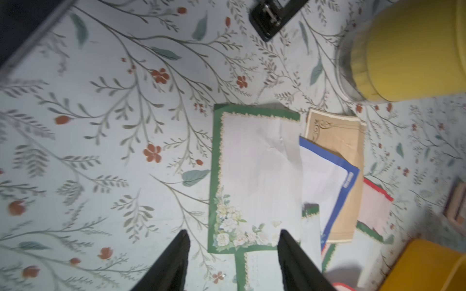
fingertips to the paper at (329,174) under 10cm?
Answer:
No.
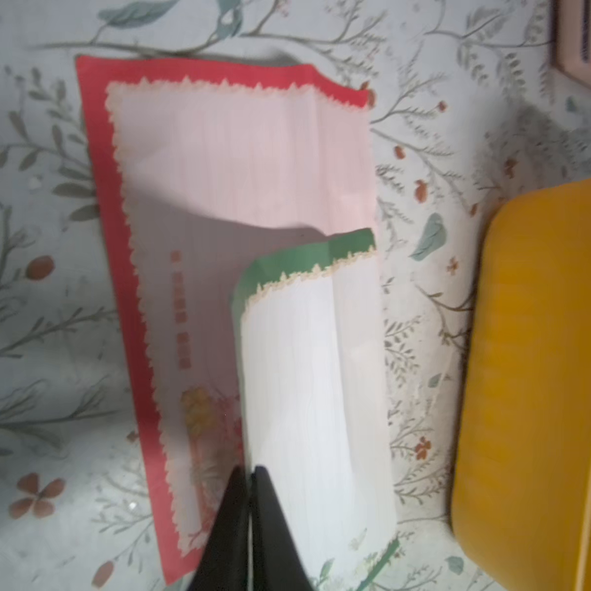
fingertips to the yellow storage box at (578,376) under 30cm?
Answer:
Yes.
